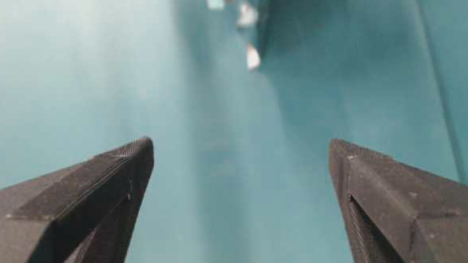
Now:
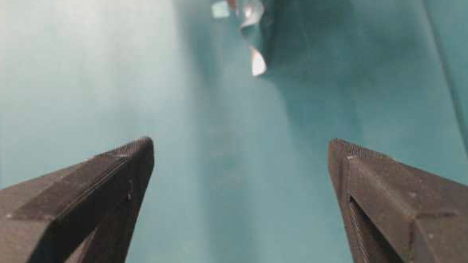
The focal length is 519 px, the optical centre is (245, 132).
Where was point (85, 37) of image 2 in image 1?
[79, 27]
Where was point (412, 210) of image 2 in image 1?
on the gripper
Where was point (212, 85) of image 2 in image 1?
[207, 79]
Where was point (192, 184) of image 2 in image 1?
[187, 176]
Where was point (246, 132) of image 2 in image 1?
[240, 126]
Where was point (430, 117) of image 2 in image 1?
[419, 113]
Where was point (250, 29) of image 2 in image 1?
[245, 29]
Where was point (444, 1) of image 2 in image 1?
out of view
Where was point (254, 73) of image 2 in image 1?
[248, 67]
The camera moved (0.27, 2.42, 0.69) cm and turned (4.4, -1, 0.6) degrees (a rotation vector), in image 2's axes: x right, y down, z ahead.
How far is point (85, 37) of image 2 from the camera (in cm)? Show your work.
In image 1: (79, 27)
Lens distortion: small
Without the rotation = (79, 27) rotated by (-4.4, 1, -0.6) degrees = (90, 70)
Disparity in y = 70 − 37 = 33 px
Pixels from centre = 70 − 132 = -62 px
Depth = (focal length × move down − pixels from centre × move ahead) / disparity = (519 × 2.42 − (-62) × 0.69) / 33 = (1255.98 − (-42.78)) / 33 = 1298.76 / 33 = 39.4 cm
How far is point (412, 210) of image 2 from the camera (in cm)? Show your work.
In image 1: it moves with the camera, so can't triangulate
Depth by eye ≈ 9.3 cm
